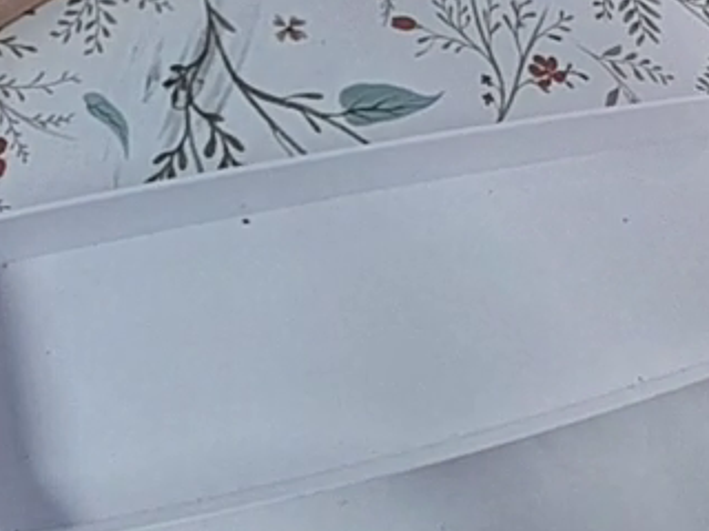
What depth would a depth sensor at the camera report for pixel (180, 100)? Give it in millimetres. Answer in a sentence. It's roughly 221 millimetres from the lens.
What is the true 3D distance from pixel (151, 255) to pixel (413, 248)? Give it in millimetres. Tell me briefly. Roughly 75 millimetres.
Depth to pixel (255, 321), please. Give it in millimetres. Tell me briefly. Depth: 208 millimetres.
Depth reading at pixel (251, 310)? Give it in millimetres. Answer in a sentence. It's about 208 millimetres away.
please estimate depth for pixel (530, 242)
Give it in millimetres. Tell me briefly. Close to 227 millimetres.
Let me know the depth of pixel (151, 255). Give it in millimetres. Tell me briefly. Around 207 millimetres.
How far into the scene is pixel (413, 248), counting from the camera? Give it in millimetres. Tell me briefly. Depth: 220 millimetres.
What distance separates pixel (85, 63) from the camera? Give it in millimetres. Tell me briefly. Depth: 219 millimetres.
